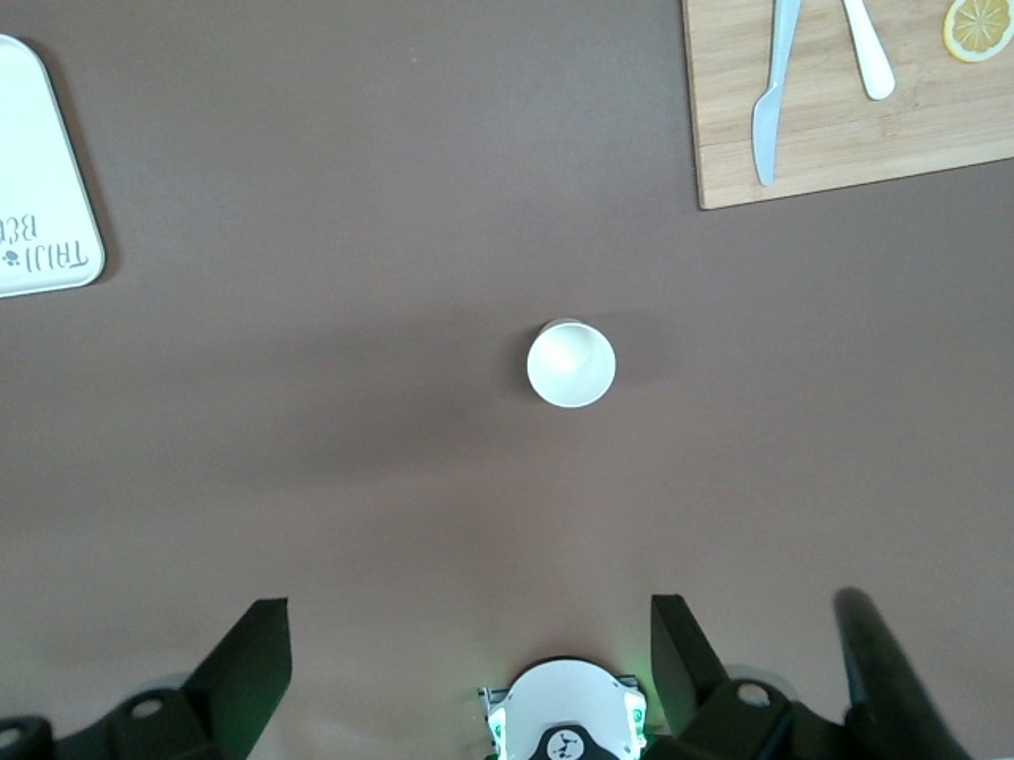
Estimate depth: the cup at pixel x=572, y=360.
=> 56.0 centimetres
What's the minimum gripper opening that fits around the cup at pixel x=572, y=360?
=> 7.7 centimetres
